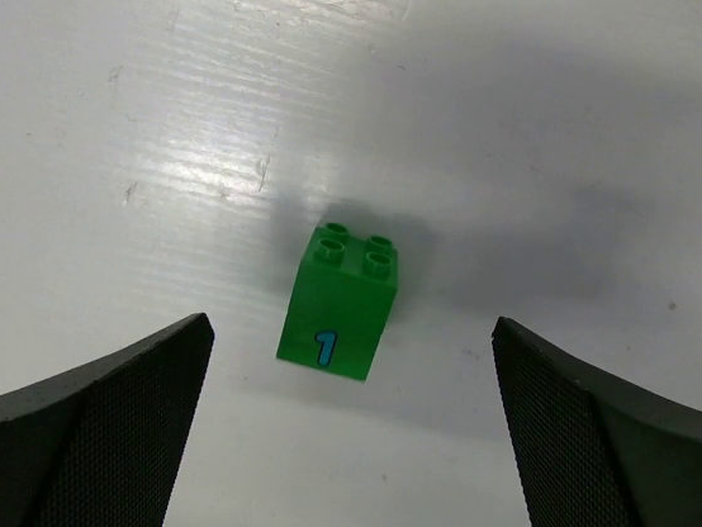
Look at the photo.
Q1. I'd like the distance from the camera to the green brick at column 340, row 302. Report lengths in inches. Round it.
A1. about 6 inches

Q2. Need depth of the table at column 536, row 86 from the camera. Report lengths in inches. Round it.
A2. about 6 inches

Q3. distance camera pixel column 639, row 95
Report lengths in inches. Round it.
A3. about 6 inches

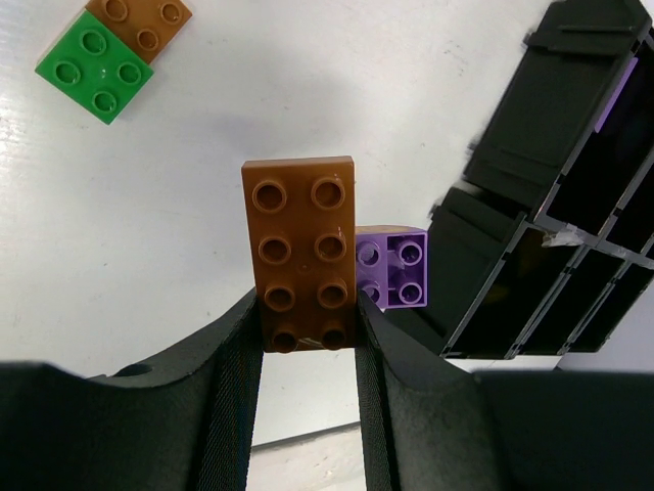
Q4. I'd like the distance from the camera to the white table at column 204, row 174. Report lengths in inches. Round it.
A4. about 9 inches

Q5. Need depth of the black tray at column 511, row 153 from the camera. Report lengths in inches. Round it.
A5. about 12 inches

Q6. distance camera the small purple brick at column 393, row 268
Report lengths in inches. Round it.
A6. about 6 inches

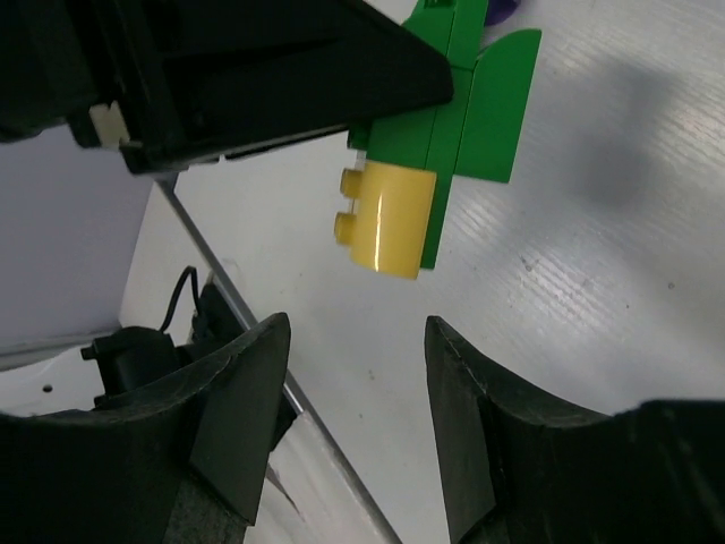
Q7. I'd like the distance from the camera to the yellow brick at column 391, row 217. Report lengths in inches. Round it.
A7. about 5 inches

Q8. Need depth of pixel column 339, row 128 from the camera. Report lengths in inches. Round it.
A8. about 5 inches

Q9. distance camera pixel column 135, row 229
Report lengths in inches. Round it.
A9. about 26 inches

